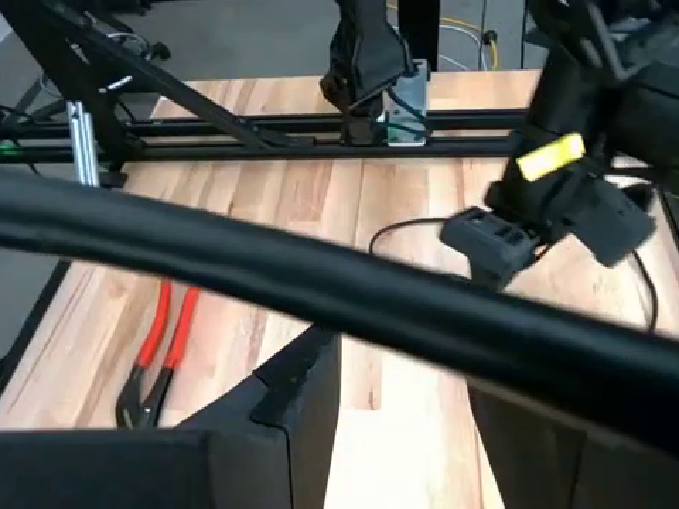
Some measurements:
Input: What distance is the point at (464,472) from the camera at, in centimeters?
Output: Its depth is about 39.2 centimeters.
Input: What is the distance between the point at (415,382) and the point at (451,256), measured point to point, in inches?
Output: Roughly 6.1 inches.
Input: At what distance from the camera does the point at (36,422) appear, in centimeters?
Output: It's roughly 48.0 centimeters from the lens.
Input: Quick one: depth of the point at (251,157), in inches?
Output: That's 25.7 inches.
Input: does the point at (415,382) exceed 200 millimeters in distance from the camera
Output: yes
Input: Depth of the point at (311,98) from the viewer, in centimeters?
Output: It's 70.6 centimeters away.
